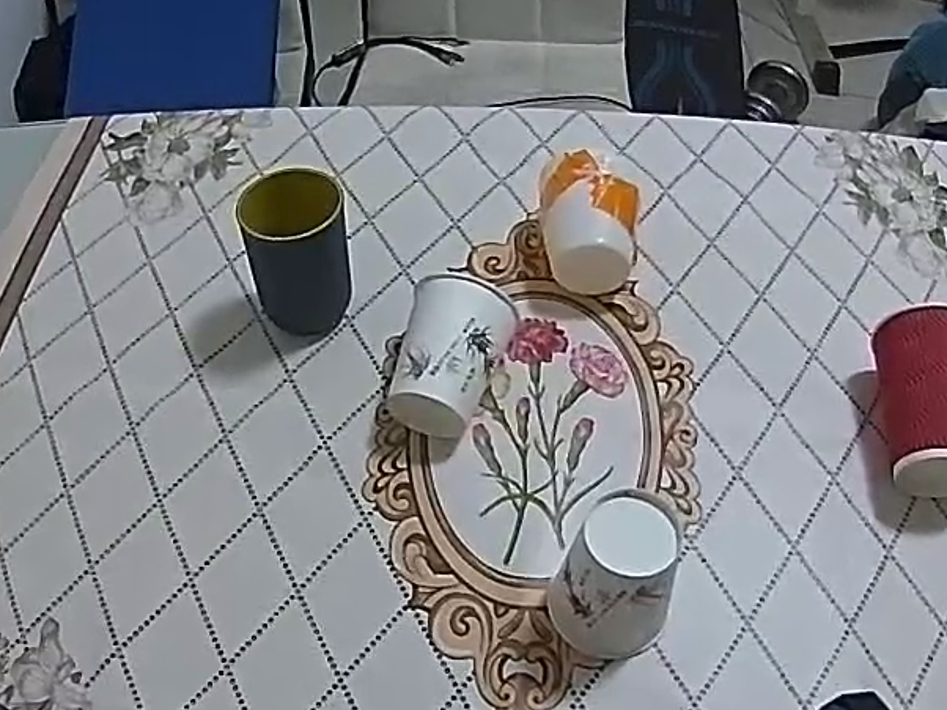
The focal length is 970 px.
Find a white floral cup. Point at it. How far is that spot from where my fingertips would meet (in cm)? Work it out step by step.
Where the fingertips would meet: pixel (406, 670), depth: about 13.1 cm
White floral cup: pixel (447, 351), depth: about 61.8 cm
Forward = object depth - fingertip depth = 61.8 - 13.1 = 48.7 cm
Right of the fingertips: about 2.6 cm
Down from the fingertips: about -7.7 cm
Distance = sqrt(forward^2 + right^2 + down^2) = sqrt(48.7^2 + 2.6^2 + (-7.7)^2) = 49.4 cm
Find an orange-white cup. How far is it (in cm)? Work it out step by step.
Position in the image: (587, 218)
Opposite edges: (533, 217), (636, 228)
Size in pixels = sqrt((636 - 533)^2 + (228 - 217)^2) = 104 px
Physical size: about 7.6 cm
Depth = focal length * physical size / size in pixels = 970 * 7.6 / 104 = 70.9 cm
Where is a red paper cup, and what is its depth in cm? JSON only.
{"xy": [930, 397], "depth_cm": 57.6}
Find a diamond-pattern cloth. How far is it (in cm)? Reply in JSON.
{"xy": [244, 688], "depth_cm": 55.4}
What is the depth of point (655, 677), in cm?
54.6
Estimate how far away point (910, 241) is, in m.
0.748
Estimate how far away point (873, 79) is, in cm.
210.2
